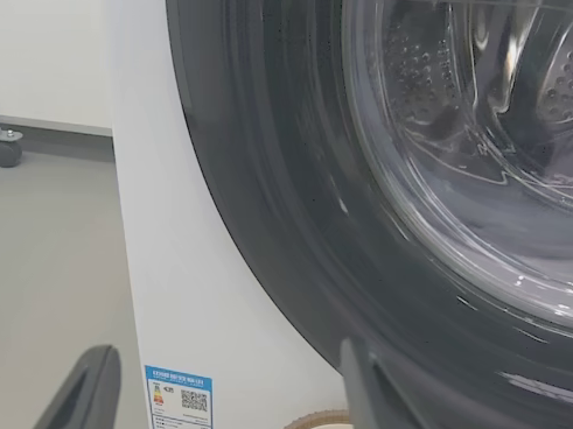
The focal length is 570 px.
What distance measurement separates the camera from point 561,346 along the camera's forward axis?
15.20 inches

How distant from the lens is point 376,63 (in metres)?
0.364

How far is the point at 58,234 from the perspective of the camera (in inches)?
36.47

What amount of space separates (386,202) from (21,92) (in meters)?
0.946

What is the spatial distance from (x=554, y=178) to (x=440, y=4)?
0.144 metres

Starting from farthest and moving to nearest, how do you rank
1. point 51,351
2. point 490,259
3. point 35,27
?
point 35,27, point 51,351, point 490,259

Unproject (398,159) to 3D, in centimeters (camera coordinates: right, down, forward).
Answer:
(7.0, -3.4, 38.3)

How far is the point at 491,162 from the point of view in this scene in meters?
0.412

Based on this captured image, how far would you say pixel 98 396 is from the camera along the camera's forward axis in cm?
8.8

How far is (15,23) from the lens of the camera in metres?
1.027

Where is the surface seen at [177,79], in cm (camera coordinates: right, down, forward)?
(-6.4, -7.8, 34.3)

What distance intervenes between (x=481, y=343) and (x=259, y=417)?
216mm

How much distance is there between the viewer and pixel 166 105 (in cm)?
37.2

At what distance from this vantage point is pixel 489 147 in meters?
0.412

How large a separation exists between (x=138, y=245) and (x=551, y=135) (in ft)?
0.973

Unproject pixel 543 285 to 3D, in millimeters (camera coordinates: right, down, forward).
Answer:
(179, 51, 421)

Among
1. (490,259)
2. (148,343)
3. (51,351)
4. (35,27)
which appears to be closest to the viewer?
(490,259)

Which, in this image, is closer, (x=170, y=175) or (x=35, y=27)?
(x=170, y=175)

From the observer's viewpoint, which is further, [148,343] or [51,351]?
[51,351]

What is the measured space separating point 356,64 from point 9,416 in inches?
20.80

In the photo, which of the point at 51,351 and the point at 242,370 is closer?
the point at 242,370

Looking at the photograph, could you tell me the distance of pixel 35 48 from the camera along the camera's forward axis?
1.044 m

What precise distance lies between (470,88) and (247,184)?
0.157 metres
